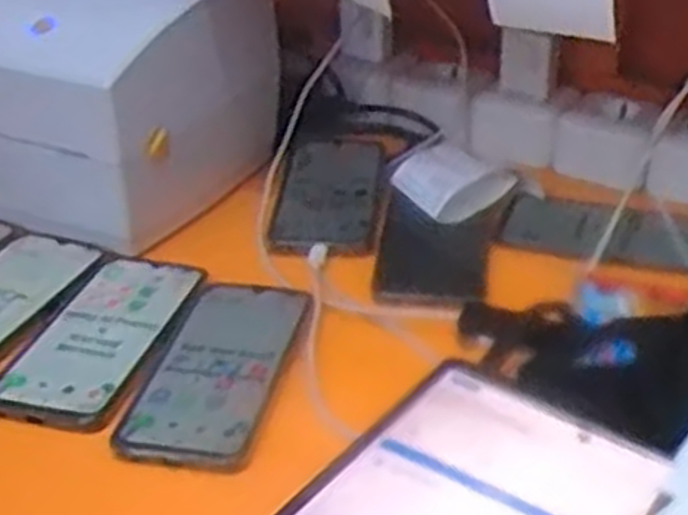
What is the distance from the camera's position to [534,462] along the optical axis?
1.874 feet

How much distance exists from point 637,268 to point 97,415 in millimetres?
383

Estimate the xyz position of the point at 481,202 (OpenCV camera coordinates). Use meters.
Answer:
(0.104, -0.042, 0.798)

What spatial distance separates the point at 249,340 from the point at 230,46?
259 millimetres

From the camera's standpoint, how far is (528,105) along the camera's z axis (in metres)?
0.865

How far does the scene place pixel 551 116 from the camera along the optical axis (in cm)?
86.4

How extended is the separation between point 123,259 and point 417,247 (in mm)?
217

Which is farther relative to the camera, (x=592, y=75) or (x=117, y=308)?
(x=592, y=75)

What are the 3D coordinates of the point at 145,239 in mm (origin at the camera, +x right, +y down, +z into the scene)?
(-143, -13, 772)

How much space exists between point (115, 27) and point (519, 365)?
386 millimetres

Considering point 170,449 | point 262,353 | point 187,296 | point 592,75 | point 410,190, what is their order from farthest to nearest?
point 592,75 → point 410,190 → point 187,296 → point 262,353 → point 170,449

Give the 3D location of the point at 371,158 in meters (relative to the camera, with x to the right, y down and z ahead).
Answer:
(0.023, -0.082, 0.872)

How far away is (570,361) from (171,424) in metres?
0.239

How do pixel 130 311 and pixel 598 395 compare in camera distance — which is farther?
pixel 130 311

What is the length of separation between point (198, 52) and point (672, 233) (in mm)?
375

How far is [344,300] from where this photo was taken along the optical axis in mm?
710

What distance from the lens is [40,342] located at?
659 millimetres

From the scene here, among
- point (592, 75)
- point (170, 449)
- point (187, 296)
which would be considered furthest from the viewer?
point (592, 75)

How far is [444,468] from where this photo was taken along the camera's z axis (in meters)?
0.560

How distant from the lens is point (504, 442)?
1.917ft

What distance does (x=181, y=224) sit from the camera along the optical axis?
804mm

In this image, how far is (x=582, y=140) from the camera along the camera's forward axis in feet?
2.847

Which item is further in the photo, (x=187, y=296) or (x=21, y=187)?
(x=21, y=187)
